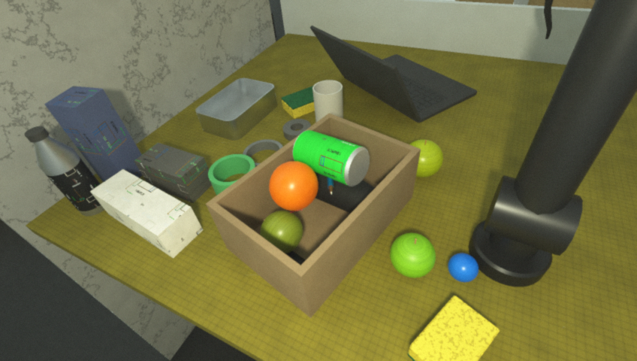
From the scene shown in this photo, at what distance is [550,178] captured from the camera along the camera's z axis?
1.264 feet

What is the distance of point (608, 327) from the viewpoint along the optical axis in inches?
17.36

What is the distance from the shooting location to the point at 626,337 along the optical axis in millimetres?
431

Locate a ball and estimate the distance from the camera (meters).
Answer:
[463, 267], 0.478 meters

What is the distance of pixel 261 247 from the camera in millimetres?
440

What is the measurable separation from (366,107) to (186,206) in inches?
20.91

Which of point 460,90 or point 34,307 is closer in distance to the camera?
point 460,90

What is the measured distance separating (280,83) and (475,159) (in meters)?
0.609

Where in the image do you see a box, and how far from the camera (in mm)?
[96,130], 621 mm

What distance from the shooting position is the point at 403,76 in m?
0.955

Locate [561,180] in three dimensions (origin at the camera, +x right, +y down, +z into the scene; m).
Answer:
(0.284, 0.000, 0.381)

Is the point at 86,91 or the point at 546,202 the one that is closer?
the point at 546,202

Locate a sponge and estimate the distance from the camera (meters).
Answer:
(299,102), 0.854 meters

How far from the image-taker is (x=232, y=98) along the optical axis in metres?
0.927

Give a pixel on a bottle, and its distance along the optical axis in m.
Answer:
(65, 171), 0.591 m

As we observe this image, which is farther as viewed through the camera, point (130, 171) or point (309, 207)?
point (130, 171)

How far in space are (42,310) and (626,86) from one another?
6.892 ft

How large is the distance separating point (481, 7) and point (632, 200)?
2.175 ft

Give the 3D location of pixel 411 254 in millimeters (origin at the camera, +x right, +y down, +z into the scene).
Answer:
(136, 108, 478)

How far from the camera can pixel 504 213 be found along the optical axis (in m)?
0.432

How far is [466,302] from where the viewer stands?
0.480m
